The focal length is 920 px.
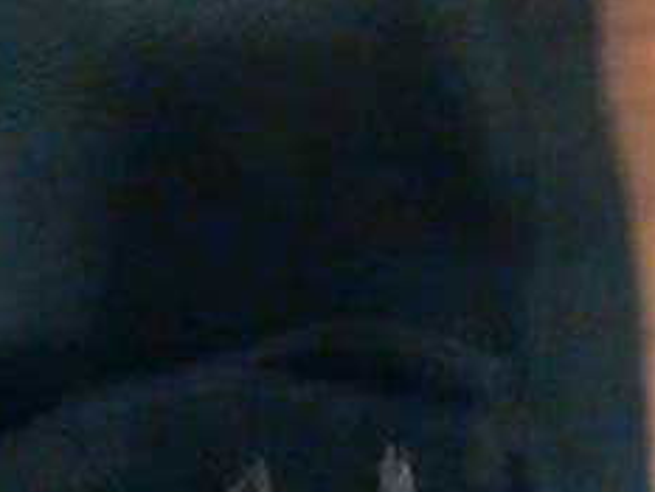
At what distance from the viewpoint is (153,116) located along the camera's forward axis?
116 millimetres

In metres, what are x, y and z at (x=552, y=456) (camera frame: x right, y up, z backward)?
(0.031, -0.029, -0.128)

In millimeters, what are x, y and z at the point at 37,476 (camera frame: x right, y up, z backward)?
(-36, -29, -117)

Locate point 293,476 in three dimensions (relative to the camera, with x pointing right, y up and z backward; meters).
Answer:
(-0.004, -0.030, -0.122)

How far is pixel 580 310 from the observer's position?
12.6 cm

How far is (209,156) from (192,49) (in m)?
0.01

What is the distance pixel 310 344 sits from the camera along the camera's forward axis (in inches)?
4.80

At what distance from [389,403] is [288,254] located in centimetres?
2.4

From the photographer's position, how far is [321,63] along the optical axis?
11.8 centimetres

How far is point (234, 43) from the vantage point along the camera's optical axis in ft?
0.38

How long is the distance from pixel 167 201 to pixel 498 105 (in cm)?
4.6

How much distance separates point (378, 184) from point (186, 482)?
0.05m

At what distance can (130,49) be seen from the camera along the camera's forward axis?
11.4 cm

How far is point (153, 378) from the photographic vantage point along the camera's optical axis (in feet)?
0.39

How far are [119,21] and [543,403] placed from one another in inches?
3.00

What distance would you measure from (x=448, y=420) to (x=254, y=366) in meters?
0.03

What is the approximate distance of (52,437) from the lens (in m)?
0.12

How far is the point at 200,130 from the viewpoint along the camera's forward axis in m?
0.12
